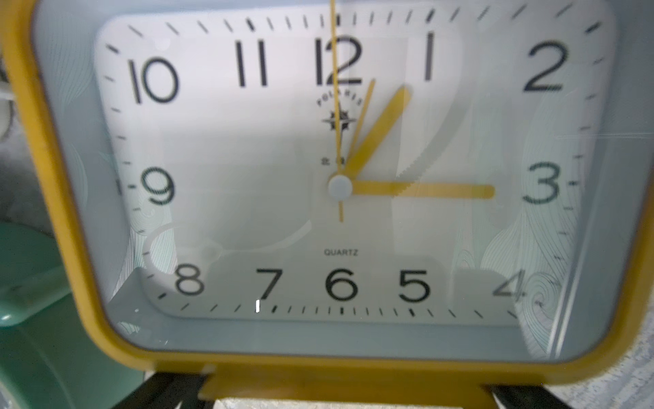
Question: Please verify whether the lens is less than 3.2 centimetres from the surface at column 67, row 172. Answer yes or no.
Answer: no

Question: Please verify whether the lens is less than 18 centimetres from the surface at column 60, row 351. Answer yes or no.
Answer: yes

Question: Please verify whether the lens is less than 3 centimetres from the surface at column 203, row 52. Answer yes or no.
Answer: no

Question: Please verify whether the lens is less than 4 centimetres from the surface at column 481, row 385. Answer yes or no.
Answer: no

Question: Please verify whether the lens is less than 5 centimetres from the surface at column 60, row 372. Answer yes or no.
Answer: no

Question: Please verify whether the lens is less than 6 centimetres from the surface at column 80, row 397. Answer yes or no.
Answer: no

